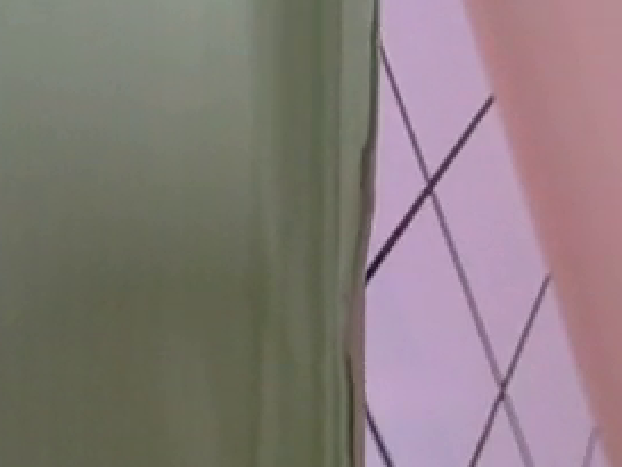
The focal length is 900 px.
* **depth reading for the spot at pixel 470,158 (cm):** 39.4
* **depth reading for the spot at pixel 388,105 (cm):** 33.3
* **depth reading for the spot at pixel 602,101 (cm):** 44.3
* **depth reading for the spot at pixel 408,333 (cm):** 32.1
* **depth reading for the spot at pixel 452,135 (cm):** 38.1
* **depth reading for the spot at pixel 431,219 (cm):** 35.0
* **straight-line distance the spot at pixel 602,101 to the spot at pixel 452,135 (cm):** 10.8
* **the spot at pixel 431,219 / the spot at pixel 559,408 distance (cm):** 15.7
